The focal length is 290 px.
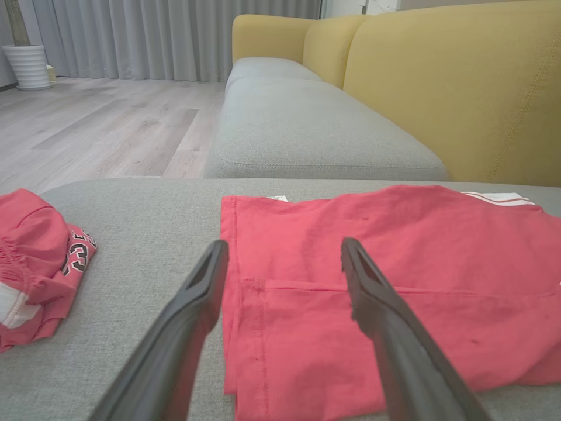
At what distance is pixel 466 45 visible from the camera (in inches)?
26.86

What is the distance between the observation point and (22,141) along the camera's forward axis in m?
1.515

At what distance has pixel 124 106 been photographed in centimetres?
227.0

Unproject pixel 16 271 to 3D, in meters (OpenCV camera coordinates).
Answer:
(-0.174, 0.040, 0.181)

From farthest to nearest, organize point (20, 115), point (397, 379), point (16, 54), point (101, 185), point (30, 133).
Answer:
1. point (16, 54)
2. point (20, 115)
3. point (30, 133)
4. point (101, 185)
5. point (397, 379)

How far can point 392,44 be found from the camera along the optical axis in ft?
3.394

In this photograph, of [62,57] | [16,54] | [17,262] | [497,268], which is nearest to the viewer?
[17,262]

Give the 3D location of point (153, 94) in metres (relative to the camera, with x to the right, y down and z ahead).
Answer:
(-1.175, -1.079, 2.684)

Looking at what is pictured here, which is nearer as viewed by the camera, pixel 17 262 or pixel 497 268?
pixel 17 262

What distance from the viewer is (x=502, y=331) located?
19.1 centimetres

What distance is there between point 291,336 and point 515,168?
26.30 inches

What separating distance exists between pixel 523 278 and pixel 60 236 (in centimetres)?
41.6

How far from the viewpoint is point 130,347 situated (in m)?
0.189

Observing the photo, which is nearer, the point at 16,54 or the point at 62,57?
the point at 16,54

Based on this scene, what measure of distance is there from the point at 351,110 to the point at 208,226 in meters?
0.728

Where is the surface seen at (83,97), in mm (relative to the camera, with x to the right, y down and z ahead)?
(-1686, -967, 2447)

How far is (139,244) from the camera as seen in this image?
0.923 ft

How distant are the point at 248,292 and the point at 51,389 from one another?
0.445 feet

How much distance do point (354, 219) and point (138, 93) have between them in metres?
2.963

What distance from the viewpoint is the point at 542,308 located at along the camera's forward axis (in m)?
0.209

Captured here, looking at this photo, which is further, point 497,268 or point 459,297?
point 497,268

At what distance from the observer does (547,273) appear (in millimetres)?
252

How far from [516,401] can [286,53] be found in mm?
2851
